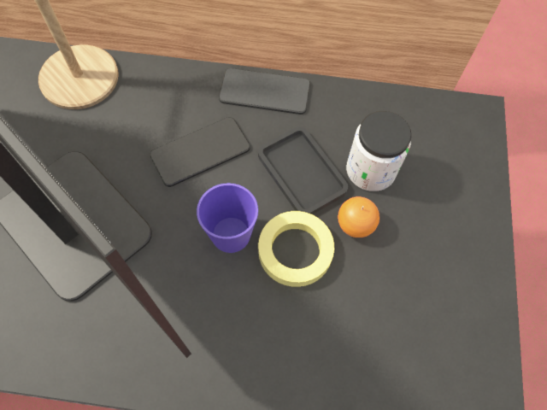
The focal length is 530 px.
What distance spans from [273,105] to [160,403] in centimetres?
52.0

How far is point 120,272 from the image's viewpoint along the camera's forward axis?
34.7 cm

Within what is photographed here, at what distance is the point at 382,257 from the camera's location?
823mm

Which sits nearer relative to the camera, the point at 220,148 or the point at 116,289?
the point at 116,289

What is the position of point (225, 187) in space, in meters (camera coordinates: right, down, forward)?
(-0.071, -0.026, 0.773)

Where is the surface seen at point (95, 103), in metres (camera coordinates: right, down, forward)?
(-0.316, -0.179, 0.930)

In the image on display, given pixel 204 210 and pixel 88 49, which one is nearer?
pixel 204 210

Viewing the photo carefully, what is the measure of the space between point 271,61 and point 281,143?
502 mm

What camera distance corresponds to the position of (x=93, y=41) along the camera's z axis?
1.36 meters

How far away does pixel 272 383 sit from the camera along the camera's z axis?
0.74 m

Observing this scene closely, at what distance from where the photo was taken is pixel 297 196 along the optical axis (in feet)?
2.83

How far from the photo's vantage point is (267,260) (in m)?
0.79

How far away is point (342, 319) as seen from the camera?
78.1cm

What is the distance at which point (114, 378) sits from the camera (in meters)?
0.74

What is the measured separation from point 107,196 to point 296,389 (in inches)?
16.55

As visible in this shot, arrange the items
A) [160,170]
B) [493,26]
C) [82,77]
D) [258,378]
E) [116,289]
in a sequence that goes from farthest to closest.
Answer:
[493,26] → [82,77] → [160,170] → [116,289] → [258,378]

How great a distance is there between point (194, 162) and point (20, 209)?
285 millimetres
